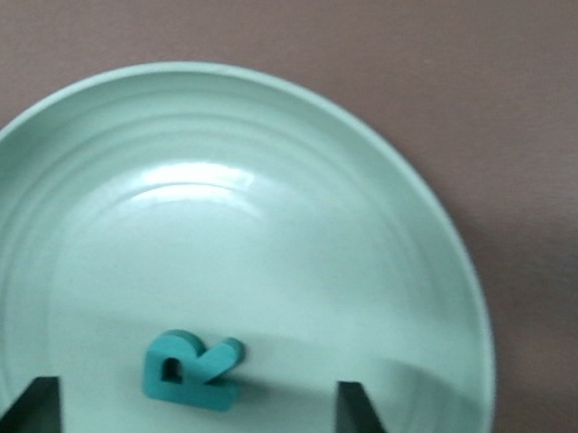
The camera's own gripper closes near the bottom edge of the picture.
My hand camera: how far up or down to the pale green plate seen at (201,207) from my aim? Use a full sentence.
In the gripper's frame, the pale green plate's up/down displacement from the approach line is 2.4 in up.
Determine the axial distance between the fingertips and the pale green plate. Use a full sentence.
For the fingertips to be even with the pale green plate, the arm must advance 1.3 in.
